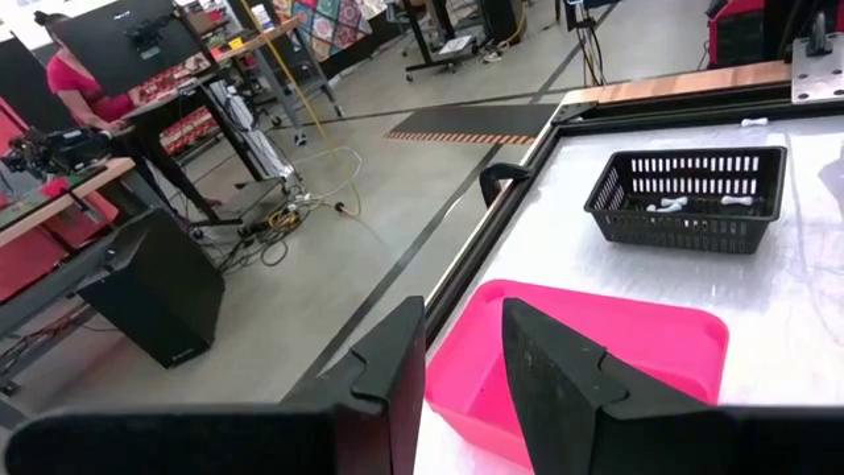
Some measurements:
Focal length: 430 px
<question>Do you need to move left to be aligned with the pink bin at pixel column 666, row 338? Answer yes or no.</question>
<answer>no</answer>
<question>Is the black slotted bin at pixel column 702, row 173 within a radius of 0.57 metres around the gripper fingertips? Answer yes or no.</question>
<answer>yes</answer>
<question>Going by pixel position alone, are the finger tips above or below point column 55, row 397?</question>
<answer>above</answer>
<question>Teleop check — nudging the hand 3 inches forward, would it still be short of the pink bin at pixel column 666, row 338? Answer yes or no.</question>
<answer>yes</answer>
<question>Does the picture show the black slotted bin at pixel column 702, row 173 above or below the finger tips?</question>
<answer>above</answer>
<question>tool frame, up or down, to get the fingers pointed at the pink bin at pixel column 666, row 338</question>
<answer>down</answer>
